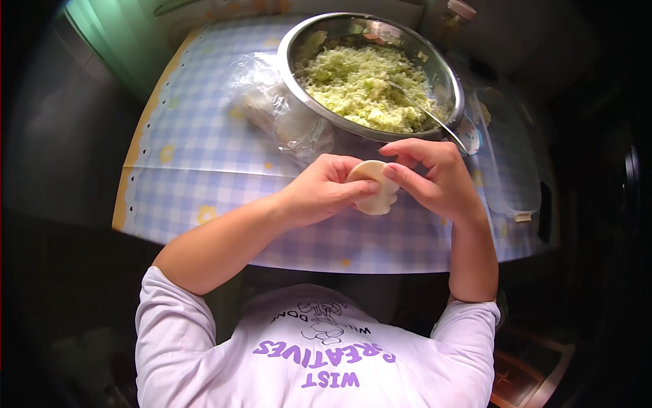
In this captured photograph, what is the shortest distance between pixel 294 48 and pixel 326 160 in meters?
0.242

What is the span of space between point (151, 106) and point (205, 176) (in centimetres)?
25.8

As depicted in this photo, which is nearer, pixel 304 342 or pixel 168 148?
pixel 304 342

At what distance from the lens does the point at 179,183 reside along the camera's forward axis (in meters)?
0.281

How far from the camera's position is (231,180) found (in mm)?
288

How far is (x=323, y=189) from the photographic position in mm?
212

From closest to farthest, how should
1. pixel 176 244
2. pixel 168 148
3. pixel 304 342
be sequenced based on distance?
pixel 176 244, pixel 304 342, pixel 168 148

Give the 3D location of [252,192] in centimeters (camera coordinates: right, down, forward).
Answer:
(-9.8, -0.8, 28.7)

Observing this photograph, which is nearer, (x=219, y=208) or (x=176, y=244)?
(x=176, y=244)

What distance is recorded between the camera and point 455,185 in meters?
0.177

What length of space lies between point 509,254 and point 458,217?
0.940ft

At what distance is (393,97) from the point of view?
1.015 feet

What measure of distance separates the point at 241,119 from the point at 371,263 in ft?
0.979

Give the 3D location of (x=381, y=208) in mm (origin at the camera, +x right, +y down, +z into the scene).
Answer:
(72, 13, 242)

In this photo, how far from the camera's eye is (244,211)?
0.221 m

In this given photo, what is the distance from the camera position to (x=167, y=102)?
31.3 cm

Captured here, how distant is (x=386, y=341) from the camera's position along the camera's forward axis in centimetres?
29.5

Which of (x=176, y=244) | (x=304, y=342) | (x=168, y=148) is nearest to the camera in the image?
(x=176, y=244)

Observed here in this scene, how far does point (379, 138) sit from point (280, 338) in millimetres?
294

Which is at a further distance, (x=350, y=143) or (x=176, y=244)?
(x=350, y=143)

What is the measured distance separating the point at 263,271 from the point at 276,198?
306 millimetres

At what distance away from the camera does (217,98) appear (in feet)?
1.035

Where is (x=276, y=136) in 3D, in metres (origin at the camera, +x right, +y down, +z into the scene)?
(-0.060, -0.081, 0.267)
